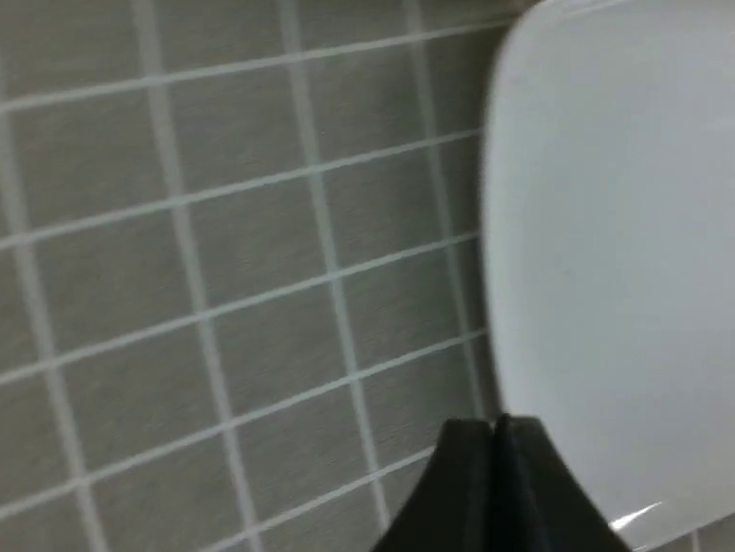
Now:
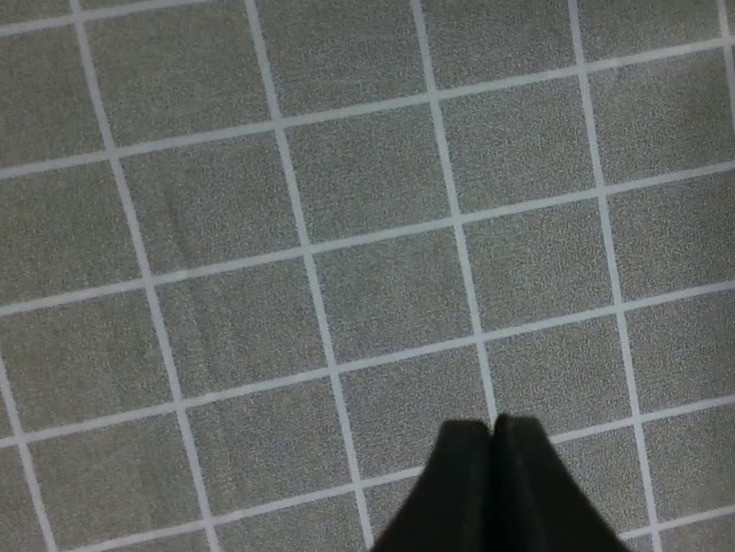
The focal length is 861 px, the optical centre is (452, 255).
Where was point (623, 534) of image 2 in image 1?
[349, 480]
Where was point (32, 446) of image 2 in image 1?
out of view
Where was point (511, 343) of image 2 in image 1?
[236, 317]
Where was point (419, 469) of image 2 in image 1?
[151, 444]
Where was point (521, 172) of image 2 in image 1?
[237, 154]
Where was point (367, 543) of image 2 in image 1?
[101, 524]
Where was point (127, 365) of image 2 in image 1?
out of view
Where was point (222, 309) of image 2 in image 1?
out of view
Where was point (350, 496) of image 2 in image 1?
[80, 479]
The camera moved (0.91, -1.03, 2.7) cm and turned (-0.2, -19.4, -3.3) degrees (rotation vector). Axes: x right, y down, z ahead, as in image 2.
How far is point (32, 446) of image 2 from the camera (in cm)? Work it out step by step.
Match in image 1: out of view, so can't triangulate
Estimated depth ≈ 26.7 cm
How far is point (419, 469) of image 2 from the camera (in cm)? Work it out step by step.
Match in image 1: (151, 444)
Lens distortion: small
Corrected for the turn = (151, 444) rotated by (0.2, 19.4, 3.3) degrees = (444, 422)
Disparity in y = 422 - 469 = -47 px
Pixels from centre = 422 - 255 = 167 px
Depth = (focal length × move down - pixels from centre × move ahead) / disparity = (861 × (-1.03) - 167 × 2.7) / (-47) = (-886.83 - 450.9) / (-47) = -1337.73 / (-47) = 28.5 cm
